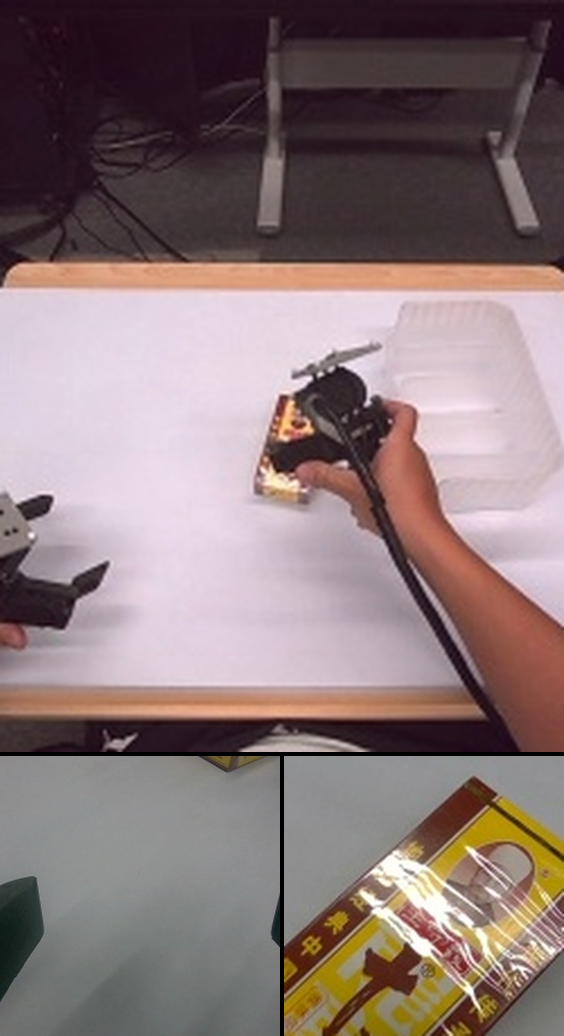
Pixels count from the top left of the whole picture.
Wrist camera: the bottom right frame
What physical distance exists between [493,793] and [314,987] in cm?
8.7

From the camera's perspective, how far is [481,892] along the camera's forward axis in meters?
0.156

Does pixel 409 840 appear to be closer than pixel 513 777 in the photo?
Yes

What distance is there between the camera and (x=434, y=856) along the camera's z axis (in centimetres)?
16.0

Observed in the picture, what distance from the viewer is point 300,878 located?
0.578 feet

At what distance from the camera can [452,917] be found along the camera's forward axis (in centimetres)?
15.2

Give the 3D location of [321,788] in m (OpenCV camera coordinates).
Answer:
(-0.040, -0.042, 0.191)

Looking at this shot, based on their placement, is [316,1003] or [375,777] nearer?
[316,1003]

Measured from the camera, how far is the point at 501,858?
0.527 feet

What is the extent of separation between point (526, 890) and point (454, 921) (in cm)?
2.5

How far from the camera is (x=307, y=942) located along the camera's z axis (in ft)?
0.484

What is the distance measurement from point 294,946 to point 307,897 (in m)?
0.030

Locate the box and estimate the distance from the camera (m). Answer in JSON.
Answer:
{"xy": [420, 980], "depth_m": 0.144}

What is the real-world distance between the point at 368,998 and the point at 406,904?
1.25 inches

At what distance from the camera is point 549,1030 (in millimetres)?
160

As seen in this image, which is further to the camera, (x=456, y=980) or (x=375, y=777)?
(x=375, y=777)

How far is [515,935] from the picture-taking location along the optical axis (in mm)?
151

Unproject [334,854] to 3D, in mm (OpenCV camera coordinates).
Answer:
(-33, -15, 180)
